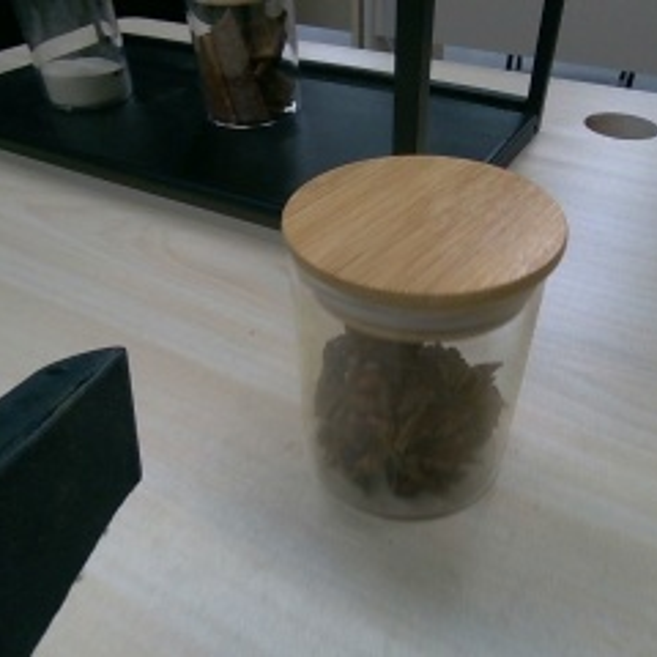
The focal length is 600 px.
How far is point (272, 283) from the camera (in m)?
0.27
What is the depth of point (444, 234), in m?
0.14
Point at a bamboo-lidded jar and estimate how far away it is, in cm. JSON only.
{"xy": [425, 236], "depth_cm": 13.5}
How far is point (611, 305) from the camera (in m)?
0.25
